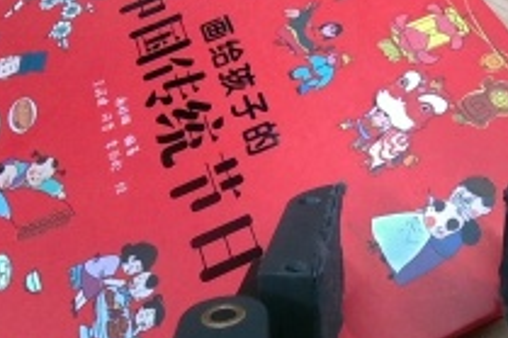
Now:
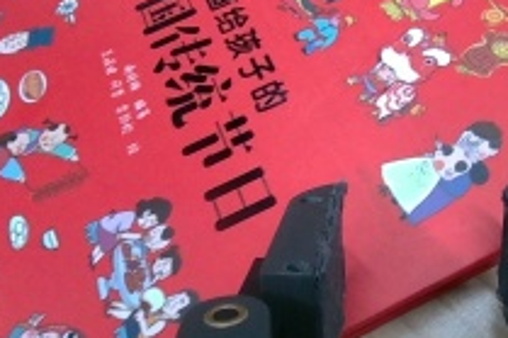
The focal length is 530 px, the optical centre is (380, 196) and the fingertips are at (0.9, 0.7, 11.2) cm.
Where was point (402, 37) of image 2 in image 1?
[398, 80]
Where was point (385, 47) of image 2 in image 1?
[380, 90]
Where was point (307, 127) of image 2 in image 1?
[298, 174]
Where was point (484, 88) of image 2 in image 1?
[480, 140]
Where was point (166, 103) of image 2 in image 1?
[156, 140]
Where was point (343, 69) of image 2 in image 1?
[338, 112]
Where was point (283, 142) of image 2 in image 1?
[272, 188]
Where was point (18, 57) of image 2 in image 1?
[9, 82]
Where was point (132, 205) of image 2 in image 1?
[117, 249]
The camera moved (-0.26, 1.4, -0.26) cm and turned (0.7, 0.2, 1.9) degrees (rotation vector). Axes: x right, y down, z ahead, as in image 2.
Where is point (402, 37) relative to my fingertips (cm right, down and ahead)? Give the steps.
Match in image 1: (398, 80)
Lens distortion: small
Without the rotation = (398, 80) rotated by (-0.7, -0.2, -1.9) degrees = (392, 86)
Disparity in y = 86 − 37 = 49 px
Pixels from centre = 86 − 196 = -110 px
Depth = (focal length × move down − pixels from centre × move ahead) / disparity = (530 × 1.4 − (-110) × (-0.26)) / 49 = (742 − 28.6) / 49 = 713.4 / 49 = 14.6 cm
Right of the camera = (x − centre x) × depth / focal length = (402 − 380) × 14.6 / 530 = 0.6 cm
Down from the camera = (y − centre y) × depth / focal length = (37 − 196) × 14.6 / 530 = -4.4 cm
From the fingertips = (right, down, depth) − fingertips = (0.6, -4.4, 14.6) − (0.9, 0.7, 11.2) = (-0.3, -5.1, 3.4) cm
Between the fingers? no
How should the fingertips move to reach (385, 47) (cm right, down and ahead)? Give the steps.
Match in image 1: (380, 90)
Lens distortion: small
Without the rotation = (380, 90) rotated by (-0.7, -0.2, -1.9) degrees = (375, 97)
Disparity in y = 97 − 47 = 50 px
Pixels from centre = 97 − 196 = -99 px
Depth = (focal length × move down − pixels from centre × move ahead) / disparity = (530 × 1.4 − (-99) × (-0.26)) / 50 = (742 − 25.74) / 50 = 716.26 / 50 = 14.3 cm
Right of the camera = (x − centre x) × depth / focal length = (385 − 380) × 14.3 / 530 = 0.1 cm
Down from the camera = (y − centre y) × depth / focal length = (47 − 196) × 14.3 / 530 = -4.0 cm
From the fingertips = (right, down, depth) − fingertips = (0.1, -4.0, 14.3) − (0.9, 0.7, 11.2) = (-0.8, -4.7, 3.1) cm
Between the fingers? no
